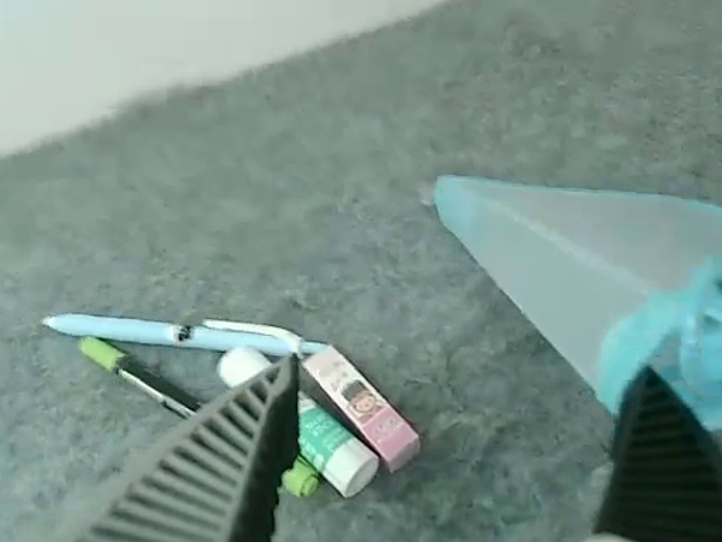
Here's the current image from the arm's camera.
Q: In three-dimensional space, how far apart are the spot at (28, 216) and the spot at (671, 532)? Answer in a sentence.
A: The Euclidean distance from the spot at (28, 216) to the spot at (671, 532) measures 371 mm.
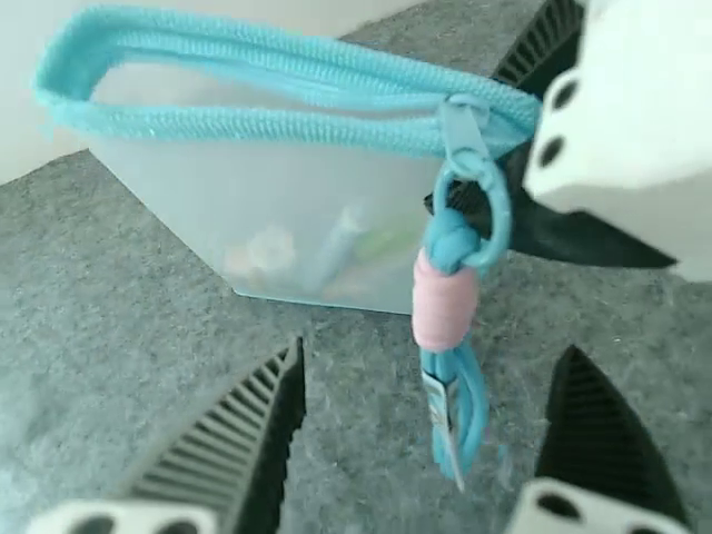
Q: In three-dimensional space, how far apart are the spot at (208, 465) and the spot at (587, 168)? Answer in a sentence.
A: The Euclidean distance from the spot at (208, 465) to the spot at (587, 168) measures 76 mm.
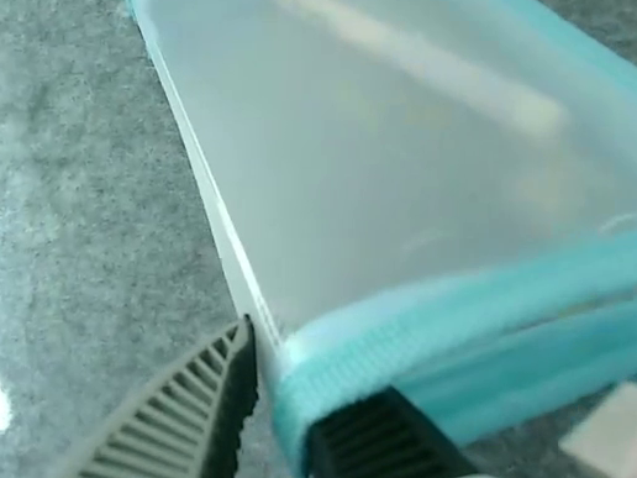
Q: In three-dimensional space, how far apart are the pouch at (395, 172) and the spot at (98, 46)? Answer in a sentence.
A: The Euclidean distance from the pouch at (395, 172) to the spot at (98, 46) measures 140 mm.
